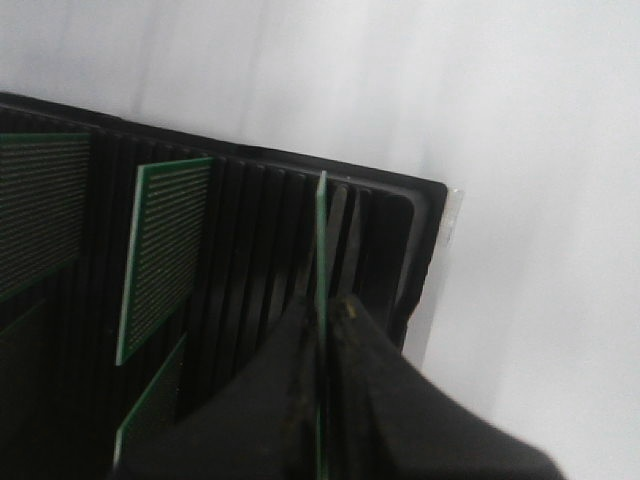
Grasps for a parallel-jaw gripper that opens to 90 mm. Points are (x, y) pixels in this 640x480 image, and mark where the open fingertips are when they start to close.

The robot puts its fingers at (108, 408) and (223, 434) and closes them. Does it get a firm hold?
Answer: Yes

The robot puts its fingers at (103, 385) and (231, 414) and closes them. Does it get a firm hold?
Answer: Yes

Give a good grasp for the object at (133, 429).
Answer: [[123, 404], [196, 442]]

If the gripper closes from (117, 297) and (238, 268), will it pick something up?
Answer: Yes

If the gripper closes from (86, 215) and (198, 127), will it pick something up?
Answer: No

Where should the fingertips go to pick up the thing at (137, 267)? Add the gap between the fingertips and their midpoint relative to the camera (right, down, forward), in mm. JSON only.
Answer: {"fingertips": [[113, 230], [247, 276]], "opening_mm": 55, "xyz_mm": [-50, 11, 171]}

